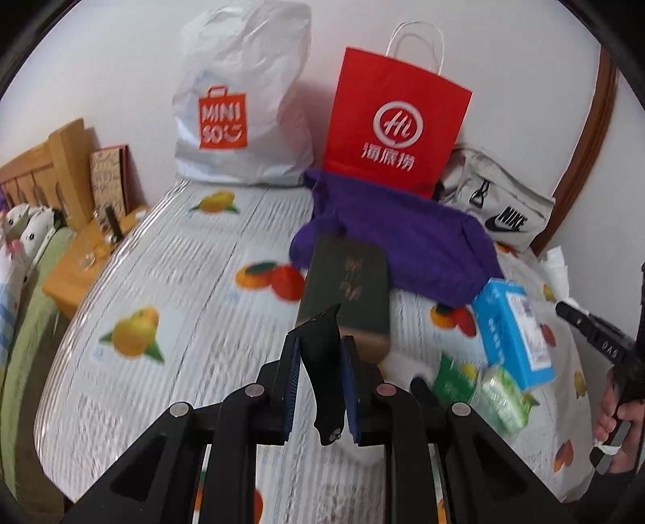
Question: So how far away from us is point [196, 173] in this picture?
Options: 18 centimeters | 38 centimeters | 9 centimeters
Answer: 38 centimeters

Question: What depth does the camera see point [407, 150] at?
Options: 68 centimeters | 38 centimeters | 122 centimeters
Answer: 38 centimeters

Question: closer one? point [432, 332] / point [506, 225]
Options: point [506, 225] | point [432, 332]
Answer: point [432, 332]

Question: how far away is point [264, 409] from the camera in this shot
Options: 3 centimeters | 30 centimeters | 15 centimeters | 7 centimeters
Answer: 7 centimeters

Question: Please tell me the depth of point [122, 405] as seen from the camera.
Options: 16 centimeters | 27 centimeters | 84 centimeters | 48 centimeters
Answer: 16 centimeters

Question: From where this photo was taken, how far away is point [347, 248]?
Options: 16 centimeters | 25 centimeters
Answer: 25 centimeters

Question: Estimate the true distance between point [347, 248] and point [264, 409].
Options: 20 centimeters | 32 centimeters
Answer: 20 centimeters

